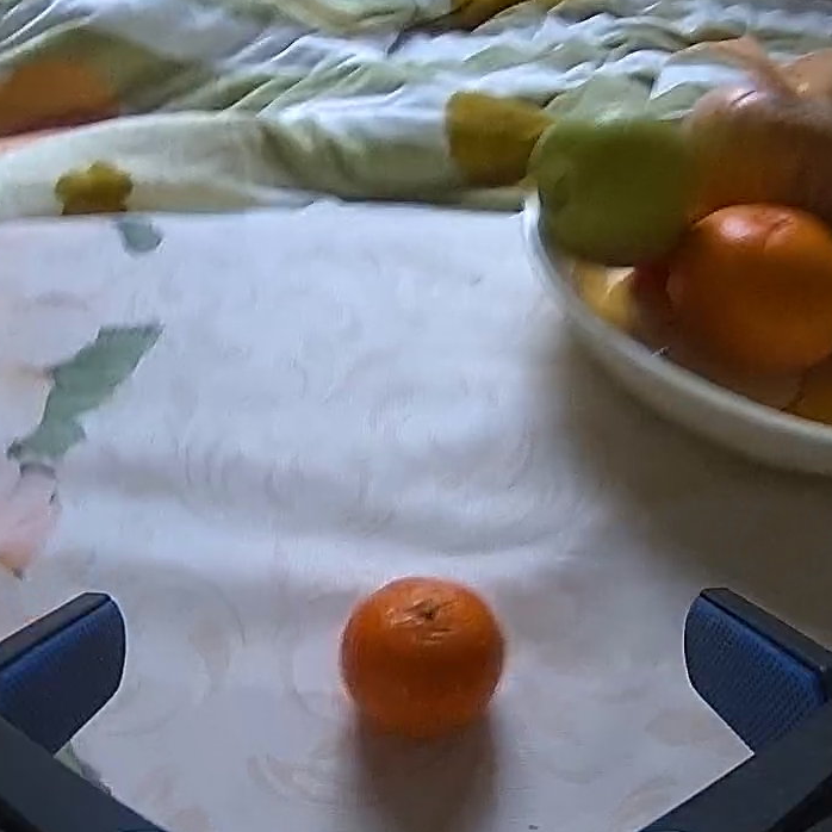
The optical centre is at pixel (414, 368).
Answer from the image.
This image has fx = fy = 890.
Give three numbers, x, y, z, in meters: the position of the small mandarin relative to the camera, with axes x right, y down, z forward.
Answer:
0.004, 0.051, 0.174
